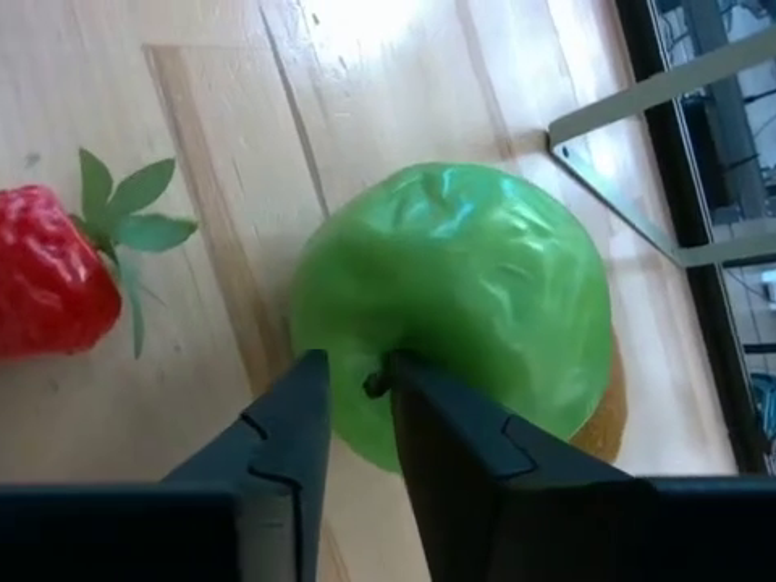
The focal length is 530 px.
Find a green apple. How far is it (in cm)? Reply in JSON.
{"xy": [448, 272], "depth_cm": 9.8}
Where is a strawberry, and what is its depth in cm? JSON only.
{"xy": [25, 298], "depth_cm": 8.5}
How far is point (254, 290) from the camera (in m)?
0.143
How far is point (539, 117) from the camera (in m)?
0.275
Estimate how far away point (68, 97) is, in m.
0.118
